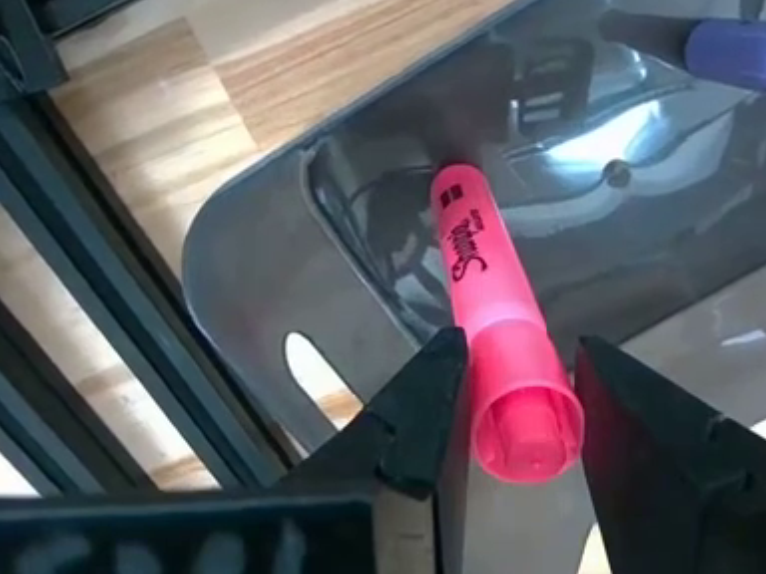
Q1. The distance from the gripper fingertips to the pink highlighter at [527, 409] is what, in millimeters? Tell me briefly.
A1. Right now, the pink highlighter at [527, 409] is 12 mm from the gripper tips.

